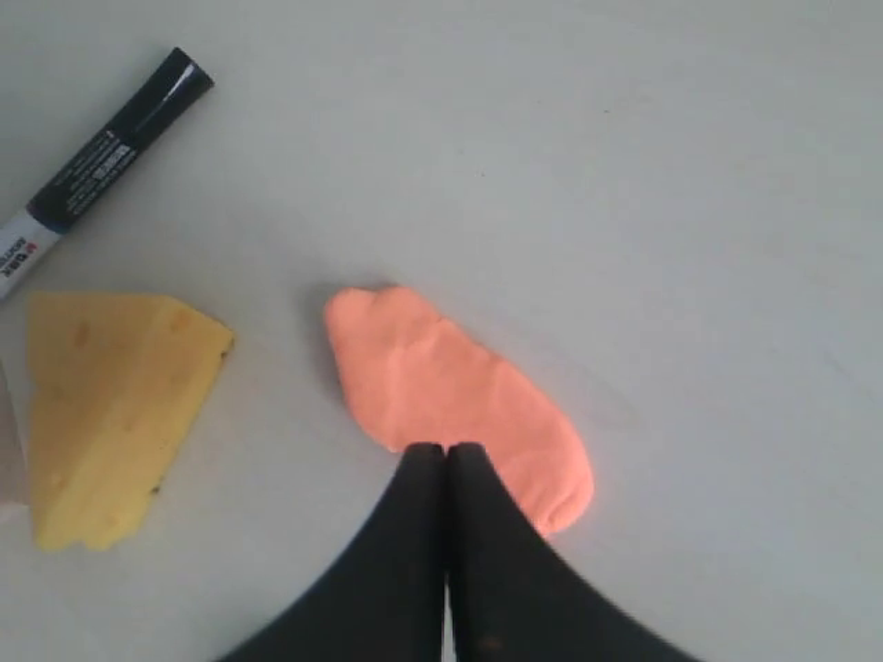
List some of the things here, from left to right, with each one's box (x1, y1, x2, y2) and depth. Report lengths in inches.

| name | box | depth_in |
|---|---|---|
| black marker | [0, 48, 214, 299] | 9.8 |
| yellow sponge | [28, 294, 235, 550] | 7.3 |
| pale pink object | [326, 287, 593, 535] | 7.4 |

